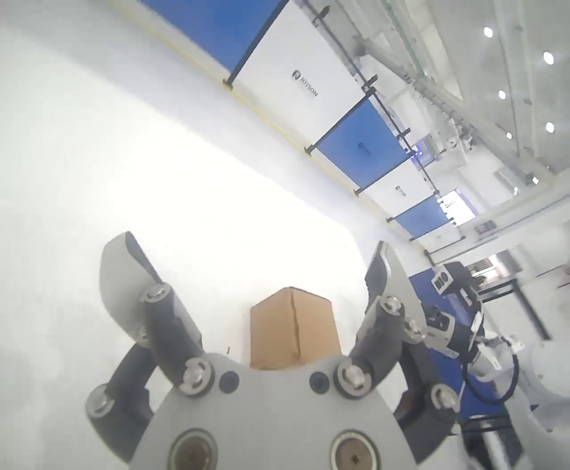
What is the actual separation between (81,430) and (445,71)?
775.7 cm

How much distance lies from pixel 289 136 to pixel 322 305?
332.3cm

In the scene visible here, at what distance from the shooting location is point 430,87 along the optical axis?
5021 millimetres

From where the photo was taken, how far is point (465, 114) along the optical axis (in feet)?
16.457

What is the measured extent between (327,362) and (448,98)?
24.474 feet

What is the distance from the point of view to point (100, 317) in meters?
0.183

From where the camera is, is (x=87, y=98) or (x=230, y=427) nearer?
(x=230, y=427)

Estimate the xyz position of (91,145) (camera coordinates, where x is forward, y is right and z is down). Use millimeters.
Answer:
(263, -240, -116)

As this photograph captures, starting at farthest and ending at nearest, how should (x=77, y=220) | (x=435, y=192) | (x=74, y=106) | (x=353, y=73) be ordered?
(x=435, y=192) > (x=353, y=73) > (x=74, y=106) > (x=77, y=220)

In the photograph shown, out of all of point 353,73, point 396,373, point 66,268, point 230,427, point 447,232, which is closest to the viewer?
point 230,427

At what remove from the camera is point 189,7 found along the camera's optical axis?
2011mm

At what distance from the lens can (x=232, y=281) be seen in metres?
0.307

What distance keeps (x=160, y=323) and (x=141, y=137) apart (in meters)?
0.358

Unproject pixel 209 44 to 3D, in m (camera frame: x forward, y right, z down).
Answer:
(2.283, -0.763, -2.140)

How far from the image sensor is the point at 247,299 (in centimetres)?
30.9

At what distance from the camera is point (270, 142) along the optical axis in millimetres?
2624

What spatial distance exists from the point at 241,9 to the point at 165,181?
9.293 ft

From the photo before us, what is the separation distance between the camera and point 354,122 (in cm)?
300.9

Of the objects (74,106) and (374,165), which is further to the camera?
(374,165)

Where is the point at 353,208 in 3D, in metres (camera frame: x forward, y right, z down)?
(3.529, 1.270, -0.447)

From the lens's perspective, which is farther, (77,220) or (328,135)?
(328,135)

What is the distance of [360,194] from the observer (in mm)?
4072

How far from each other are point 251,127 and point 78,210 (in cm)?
259.5
